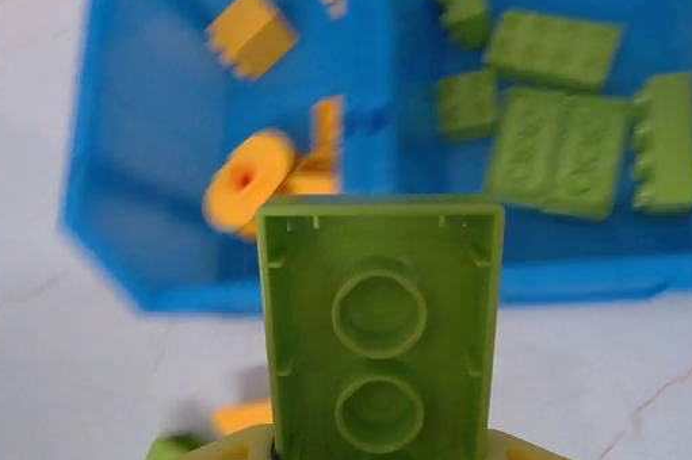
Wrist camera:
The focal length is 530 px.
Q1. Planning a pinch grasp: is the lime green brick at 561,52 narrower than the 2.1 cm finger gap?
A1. no

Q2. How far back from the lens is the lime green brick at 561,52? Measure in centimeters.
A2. 28.2 cm

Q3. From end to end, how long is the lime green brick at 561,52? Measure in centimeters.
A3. 6.4 cm

